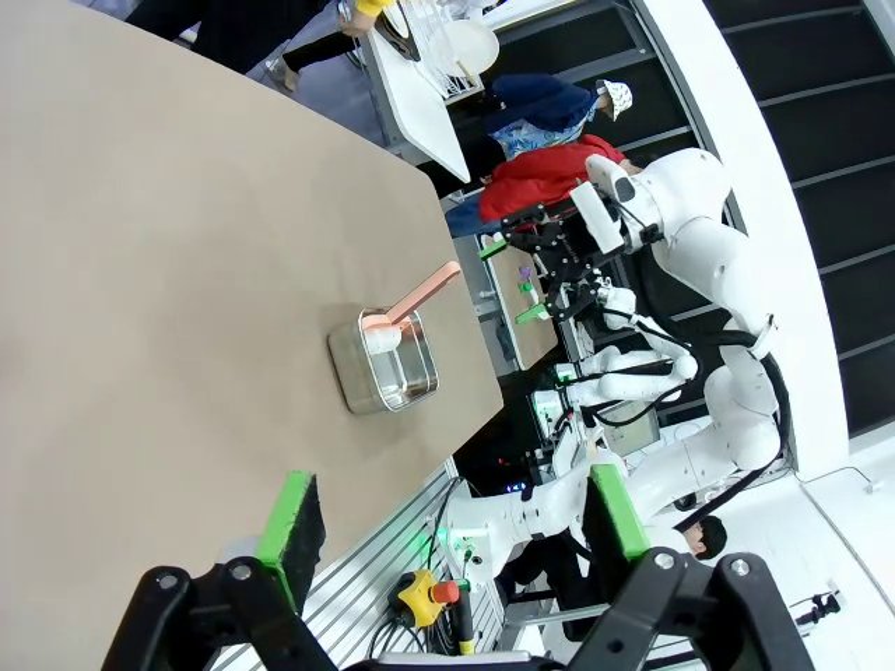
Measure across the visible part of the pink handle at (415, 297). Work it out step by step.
True span ≈ 11.1 cm
Opposite edges: (388, 320), (458, 263)
Span in the image = √((458 - 388)² + (320 - 263)²) = 90 px
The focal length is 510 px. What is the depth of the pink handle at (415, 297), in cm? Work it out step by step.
Distance from the camera = focal length · true span / span in the image = 510 · 11.1 / 90 = 62.9 cm
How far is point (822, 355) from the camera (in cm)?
354.3
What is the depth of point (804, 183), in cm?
340.8
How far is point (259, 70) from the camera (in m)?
2.17
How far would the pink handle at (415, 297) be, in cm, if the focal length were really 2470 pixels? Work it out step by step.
Distance from the camera = focal length · true span / span in the image = 2470 · 11.1 / 90 = 304.6 cm
